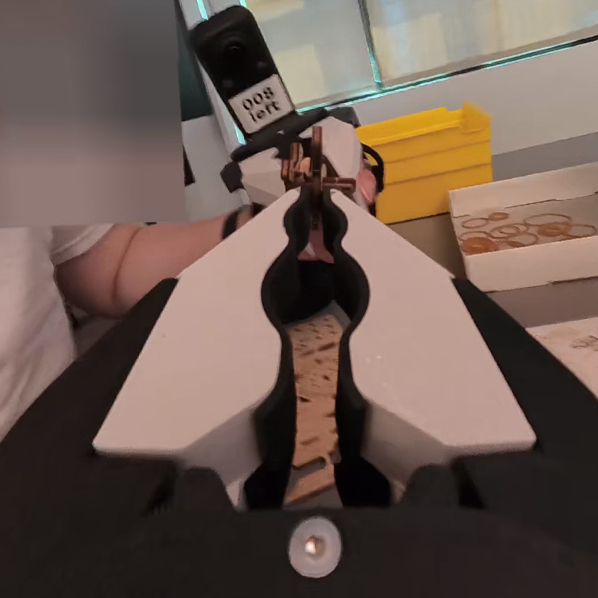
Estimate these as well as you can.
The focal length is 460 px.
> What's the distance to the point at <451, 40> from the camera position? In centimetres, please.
Approx. 250.4 centimetres.
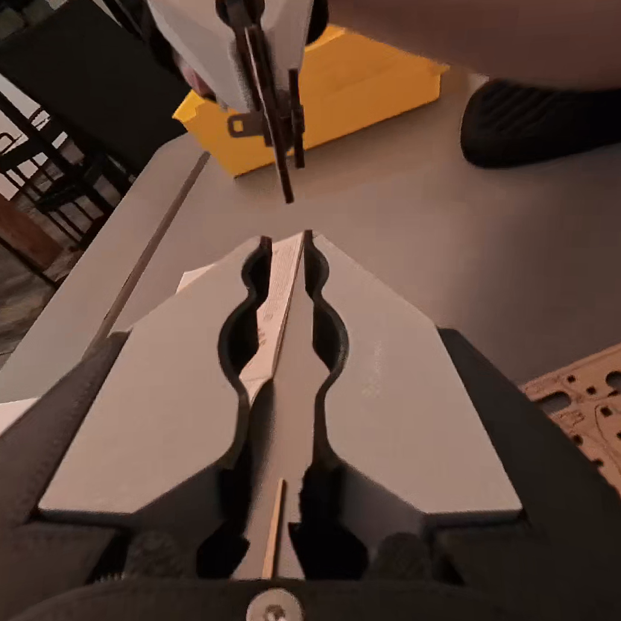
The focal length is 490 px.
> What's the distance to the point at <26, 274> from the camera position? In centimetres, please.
Approx. 310.4 centimetres.
